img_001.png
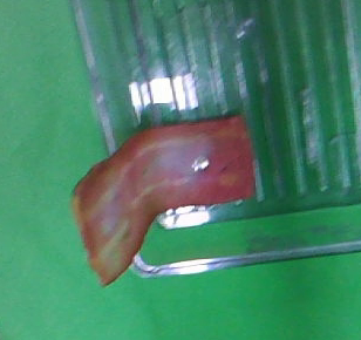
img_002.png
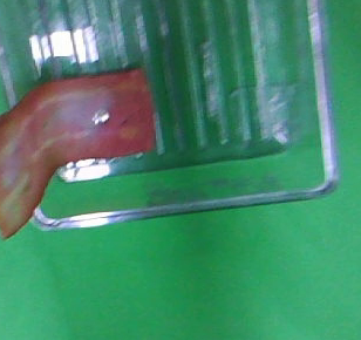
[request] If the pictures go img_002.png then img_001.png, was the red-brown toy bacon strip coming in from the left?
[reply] yes
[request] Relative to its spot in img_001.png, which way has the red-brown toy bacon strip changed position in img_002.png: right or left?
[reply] left
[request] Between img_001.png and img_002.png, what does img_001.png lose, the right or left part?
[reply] right
